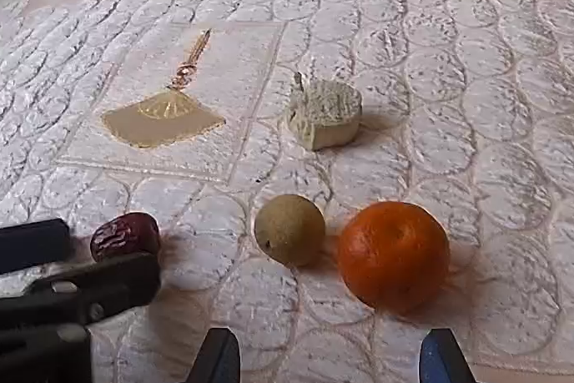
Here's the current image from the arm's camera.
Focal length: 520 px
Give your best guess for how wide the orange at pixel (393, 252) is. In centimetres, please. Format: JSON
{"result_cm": 3.3}

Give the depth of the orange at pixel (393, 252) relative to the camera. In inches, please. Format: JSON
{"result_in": 5.8}

